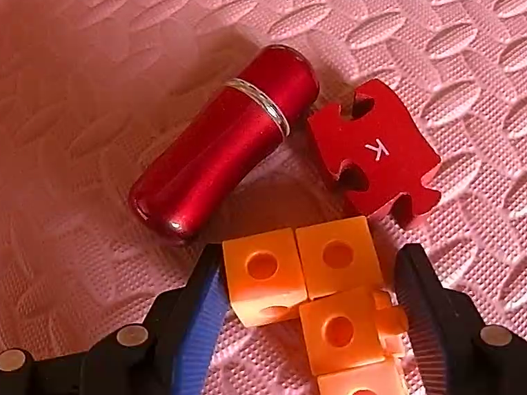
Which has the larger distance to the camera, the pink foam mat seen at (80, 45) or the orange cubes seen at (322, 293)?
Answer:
pink foam mat
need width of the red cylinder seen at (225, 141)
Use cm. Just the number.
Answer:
2.3
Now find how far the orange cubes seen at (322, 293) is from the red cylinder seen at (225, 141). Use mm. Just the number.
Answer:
50
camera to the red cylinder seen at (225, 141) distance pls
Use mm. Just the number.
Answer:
119
